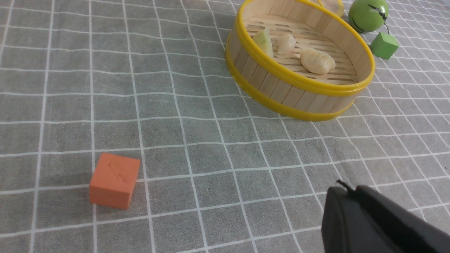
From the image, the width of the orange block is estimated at 4 cm.
